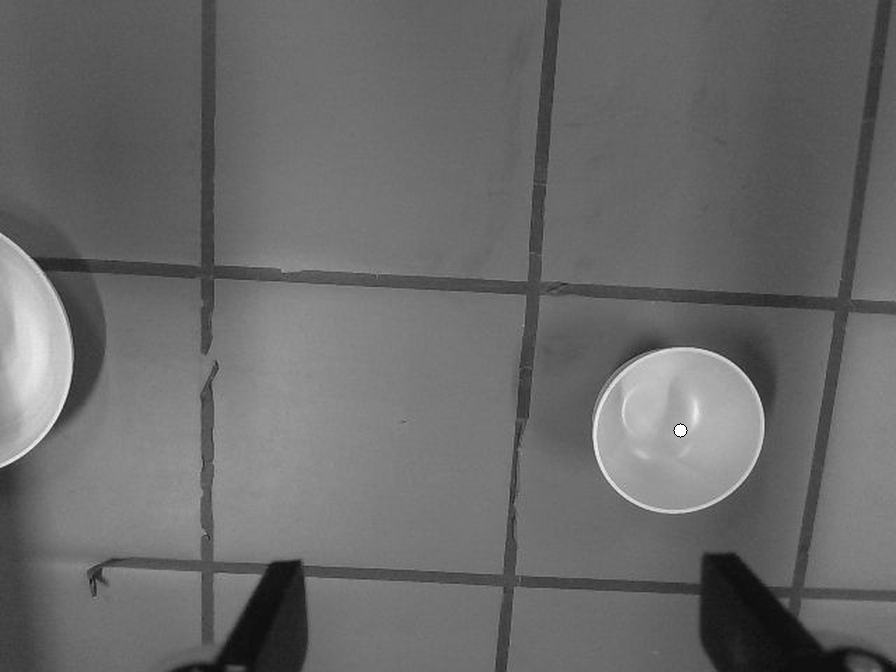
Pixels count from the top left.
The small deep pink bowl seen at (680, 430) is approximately 116 mm in width.
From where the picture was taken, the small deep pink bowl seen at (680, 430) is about 494 mm away.
